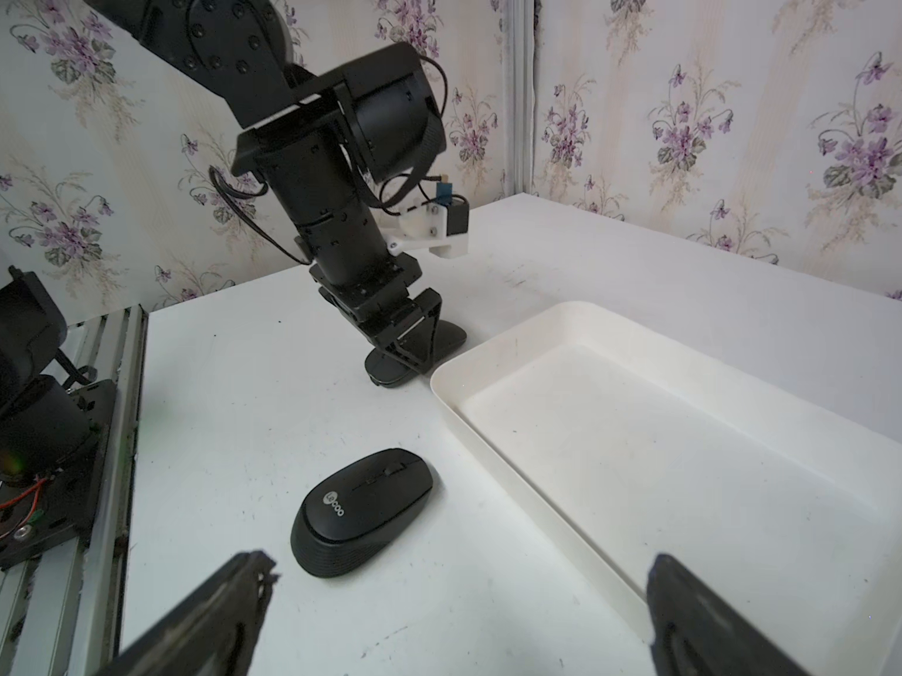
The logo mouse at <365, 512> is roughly 2.3 inches across.
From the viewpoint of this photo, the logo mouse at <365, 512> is 10.0 inches away.
